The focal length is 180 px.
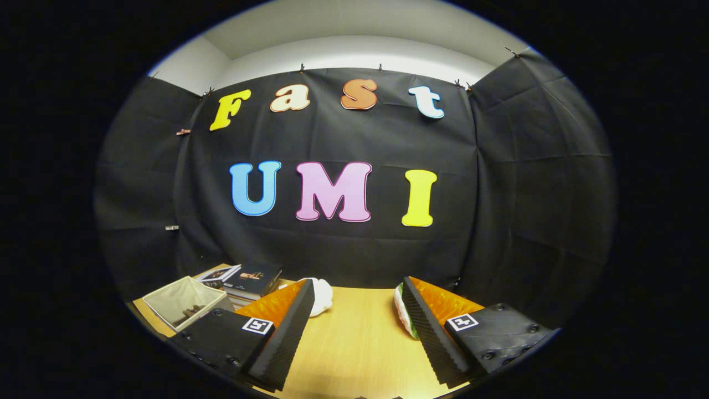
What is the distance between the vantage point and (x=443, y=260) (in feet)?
2.80

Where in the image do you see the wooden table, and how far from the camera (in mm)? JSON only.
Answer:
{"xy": [354, 343], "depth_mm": 360}

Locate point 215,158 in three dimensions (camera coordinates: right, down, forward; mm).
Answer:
(-840, -325, 777)

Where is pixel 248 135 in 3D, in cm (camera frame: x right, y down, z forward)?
(-59.5, -44.0, 77.5)

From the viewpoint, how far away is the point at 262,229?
0.82 m

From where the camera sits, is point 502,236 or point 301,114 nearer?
point 502,236

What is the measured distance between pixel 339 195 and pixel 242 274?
56.7 centimetres

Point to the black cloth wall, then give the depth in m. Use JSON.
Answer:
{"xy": [343, 250], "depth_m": 0.837}

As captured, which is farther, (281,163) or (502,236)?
(281,163)

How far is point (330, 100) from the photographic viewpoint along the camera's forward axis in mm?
770

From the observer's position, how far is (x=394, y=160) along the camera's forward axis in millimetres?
811

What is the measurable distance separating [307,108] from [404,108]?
497mm

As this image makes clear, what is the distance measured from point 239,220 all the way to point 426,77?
1437 mm

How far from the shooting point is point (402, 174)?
0.82 m

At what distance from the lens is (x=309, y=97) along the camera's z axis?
76.3 centimetres

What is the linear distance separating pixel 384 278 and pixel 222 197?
1.01 meters

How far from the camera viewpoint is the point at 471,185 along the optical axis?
0.83 metres

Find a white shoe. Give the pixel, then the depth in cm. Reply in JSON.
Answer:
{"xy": [322, 297], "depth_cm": 50.8}

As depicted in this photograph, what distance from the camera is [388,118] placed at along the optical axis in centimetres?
78.9

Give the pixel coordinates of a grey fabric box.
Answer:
(182, 302)
